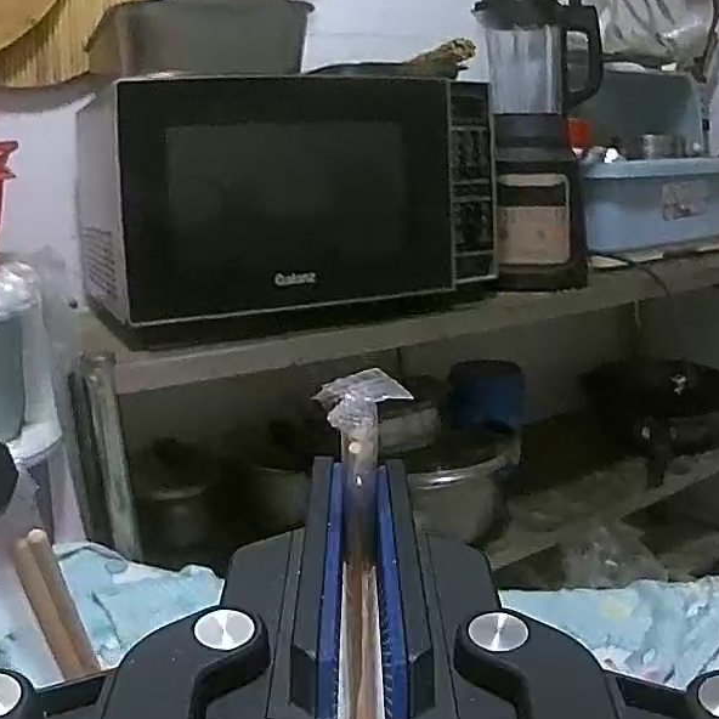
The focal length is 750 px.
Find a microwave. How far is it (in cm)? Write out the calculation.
Location: (225, 196)
Endpoints: (283, 75), (287, 313)
Size in pixels = sqrt((287 - 283)**2 + (313 - 75)**2) = 238 px
Physical size ~ 25.8 cm
Distance from the camera = focal length * physical size / size in pixels = 750 * 25.8 / 238 = 81.3 cm
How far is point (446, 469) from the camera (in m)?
0.95
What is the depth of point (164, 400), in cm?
112.6
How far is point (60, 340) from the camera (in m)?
0.78
